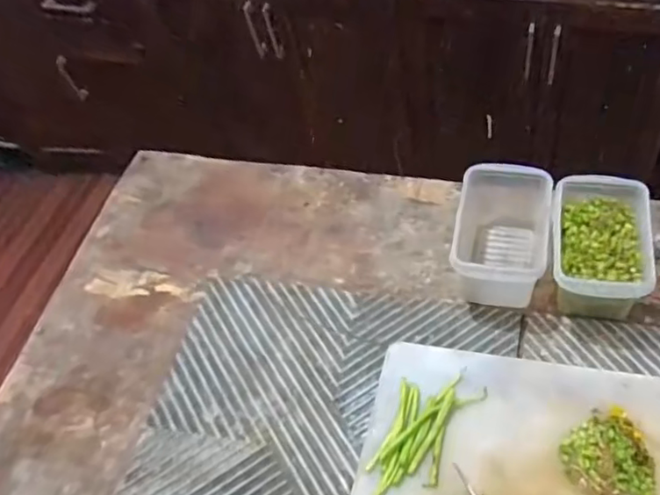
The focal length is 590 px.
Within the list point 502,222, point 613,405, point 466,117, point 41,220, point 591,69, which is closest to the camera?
point 613,405

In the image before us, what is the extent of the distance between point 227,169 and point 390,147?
74.0 cm

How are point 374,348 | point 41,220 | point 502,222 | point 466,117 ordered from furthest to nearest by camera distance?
1. point 41,220
2. point 466,117
3. point 502,222
4. point 374,348

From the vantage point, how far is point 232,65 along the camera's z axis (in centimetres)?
160.3

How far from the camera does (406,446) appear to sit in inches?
23.56

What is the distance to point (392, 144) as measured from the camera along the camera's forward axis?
5.158 feet

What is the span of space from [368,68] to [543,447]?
44.33 inches

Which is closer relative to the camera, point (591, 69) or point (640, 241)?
point (640, 241)

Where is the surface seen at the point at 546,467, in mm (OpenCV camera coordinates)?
(218, 222, 559)

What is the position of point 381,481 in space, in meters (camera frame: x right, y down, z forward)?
(0.054, 0.235, 0.586)

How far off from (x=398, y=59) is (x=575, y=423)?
1.10m

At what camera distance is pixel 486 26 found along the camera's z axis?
53.54 inches

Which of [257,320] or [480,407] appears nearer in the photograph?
[480,407]

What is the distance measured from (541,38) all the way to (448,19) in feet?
0.73

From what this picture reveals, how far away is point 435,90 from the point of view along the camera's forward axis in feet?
4.85

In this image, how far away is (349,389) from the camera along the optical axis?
66.3 centimetres

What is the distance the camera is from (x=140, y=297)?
816mm

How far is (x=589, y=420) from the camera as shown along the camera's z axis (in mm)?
568

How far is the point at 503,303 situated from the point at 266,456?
0.31m

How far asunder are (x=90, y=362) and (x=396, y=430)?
15.16 inches

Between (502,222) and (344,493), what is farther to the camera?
(502,222)

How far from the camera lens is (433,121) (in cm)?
152.2

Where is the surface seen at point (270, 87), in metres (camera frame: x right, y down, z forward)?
(-0.137, -0.408, 1.609)
